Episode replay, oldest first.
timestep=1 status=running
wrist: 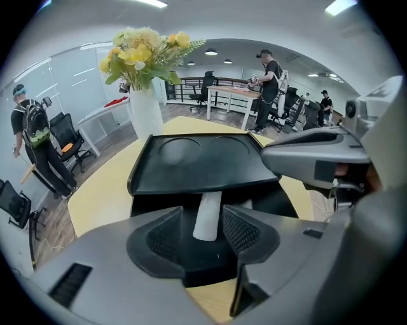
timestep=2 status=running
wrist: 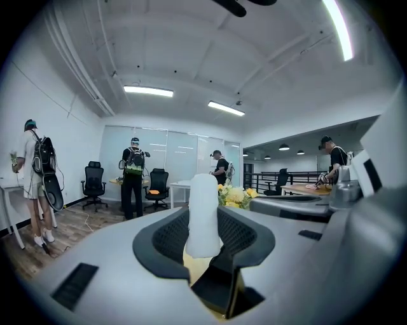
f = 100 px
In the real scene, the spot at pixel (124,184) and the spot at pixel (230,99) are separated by 3.86 metres, point to point.
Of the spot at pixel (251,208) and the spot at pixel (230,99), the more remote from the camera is the spot at pixel (230,99).
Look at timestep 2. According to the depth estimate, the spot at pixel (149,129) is 2.87 metres from the camera.
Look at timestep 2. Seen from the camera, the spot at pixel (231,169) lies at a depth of 2.30 metres.
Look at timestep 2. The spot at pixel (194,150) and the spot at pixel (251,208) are 3.34 metres apart.
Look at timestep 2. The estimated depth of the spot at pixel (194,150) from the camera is 3.41 metres.
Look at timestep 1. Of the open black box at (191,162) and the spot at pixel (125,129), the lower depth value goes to the open black box at (191,162).
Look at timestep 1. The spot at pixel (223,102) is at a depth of 2.93 metres.
